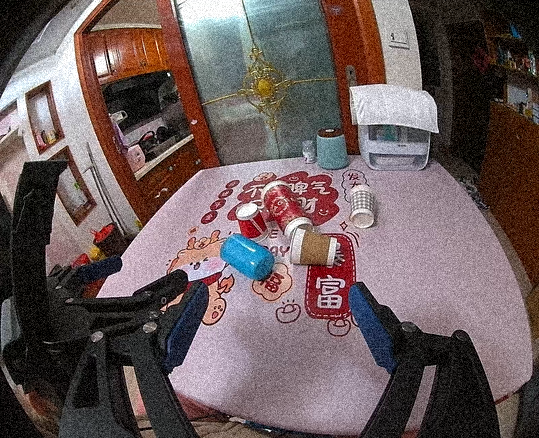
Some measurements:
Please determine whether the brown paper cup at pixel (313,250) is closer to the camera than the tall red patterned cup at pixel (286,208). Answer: yes
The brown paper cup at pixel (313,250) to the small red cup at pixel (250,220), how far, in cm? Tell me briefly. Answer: They're about 16.5 cm apart.
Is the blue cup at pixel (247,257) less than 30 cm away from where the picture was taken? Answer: no
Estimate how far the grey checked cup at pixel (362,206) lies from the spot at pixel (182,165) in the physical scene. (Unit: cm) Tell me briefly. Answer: Approximately 189.4 cm.
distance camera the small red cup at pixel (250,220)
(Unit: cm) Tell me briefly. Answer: Maybe 46.3 cm.
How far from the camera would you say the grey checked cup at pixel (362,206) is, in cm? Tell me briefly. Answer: 43.9 cm or so.
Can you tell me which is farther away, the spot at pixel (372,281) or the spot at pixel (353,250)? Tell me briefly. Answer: The spot at pixel (353,250) is further away.
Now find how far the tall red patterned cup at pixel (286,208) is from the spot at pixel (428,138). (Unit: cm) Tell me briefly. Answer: About 57.2 cm.
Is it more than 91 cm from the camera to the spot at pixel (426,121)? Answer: no
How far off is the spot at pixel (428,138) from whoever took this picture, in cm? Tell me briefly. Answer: Estimated at 51.8 cm.
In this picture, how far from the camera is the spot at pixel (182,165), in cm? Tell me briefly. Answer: Depth: 182.3 cm.
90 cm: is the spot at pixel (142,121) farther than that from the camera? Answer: yes
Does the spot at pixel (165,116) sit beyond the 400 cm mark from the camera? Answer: no
